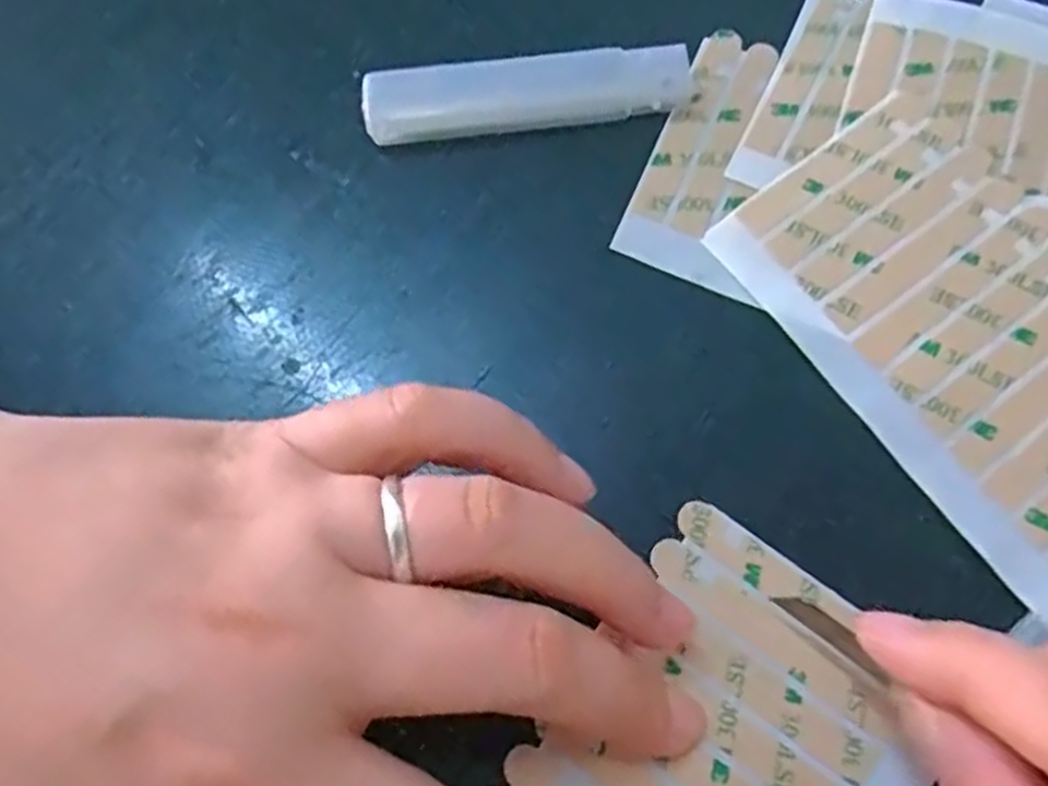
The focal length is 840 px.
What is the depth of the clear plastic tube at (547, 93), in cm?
21.8
